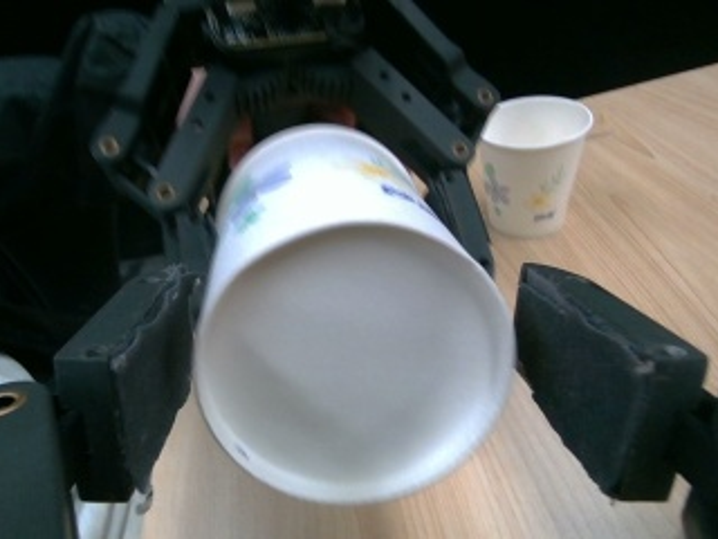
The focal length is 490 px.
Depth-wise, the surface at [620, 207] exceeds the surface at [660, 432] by 12.0 in.
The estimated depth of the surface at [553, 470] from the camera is 9.4 in.
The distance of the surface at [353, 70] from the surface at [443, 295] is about 3.5 in.
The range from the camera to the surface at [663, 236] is 13.6 in.
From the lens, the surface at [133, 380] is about 2.7 in away.
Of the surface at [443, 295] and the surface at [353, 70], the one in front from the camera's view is the surface at [443, 295].
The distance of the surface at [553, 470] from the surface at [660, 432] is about 7.4 in.
